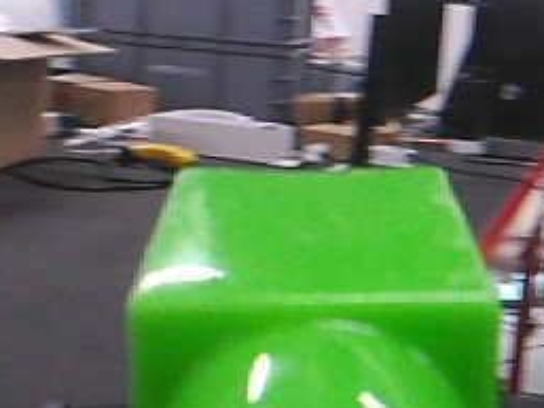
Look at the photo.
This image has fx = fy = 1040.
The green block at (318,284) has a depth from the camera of 0.09 meters.
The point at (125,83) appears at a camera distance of 2.56 meters.
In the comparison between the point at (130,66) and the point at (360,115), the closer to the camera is the point at (360,115).
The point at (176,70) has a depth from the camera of 2.63 meters.
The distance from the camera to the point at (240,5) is 2.58 meters.
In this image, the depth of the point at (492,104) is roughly 2.83 meters.
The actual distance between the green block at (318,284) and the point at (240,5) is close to 2.53 meters.
